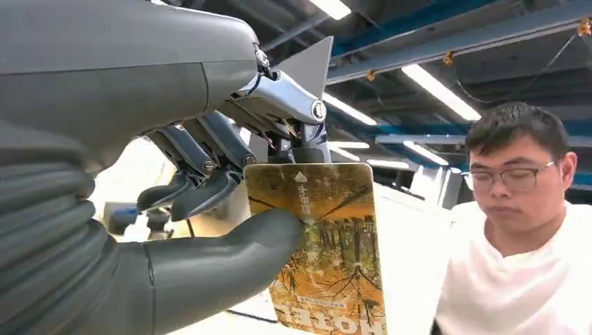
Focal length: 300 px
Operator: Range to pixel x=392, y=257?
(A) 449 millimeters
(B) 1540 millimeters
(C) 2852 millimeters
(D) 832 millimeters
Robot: A
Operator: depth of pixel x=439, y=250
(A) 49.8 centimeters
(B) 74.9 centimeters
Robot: A
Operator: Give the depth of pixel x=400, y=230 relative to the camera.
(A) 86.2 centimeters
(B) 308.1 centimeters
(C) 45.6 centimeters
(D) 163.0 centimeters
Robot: C
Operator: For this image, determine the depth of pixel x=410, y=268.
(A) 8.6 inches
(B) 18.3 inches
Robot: B
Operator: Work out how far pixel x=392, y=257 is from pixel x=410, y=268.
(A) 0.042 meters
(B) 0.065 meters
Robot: A
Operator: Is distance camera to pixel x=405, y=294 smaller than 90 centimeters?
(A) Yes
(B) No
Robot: A
